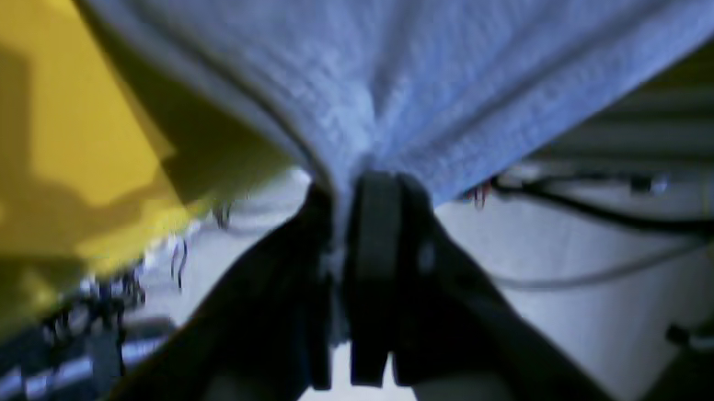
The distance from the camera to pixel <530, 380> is 63 mm.
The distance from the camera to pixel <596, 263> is 1311 mm.
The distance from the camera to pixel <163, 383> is 63 mm.
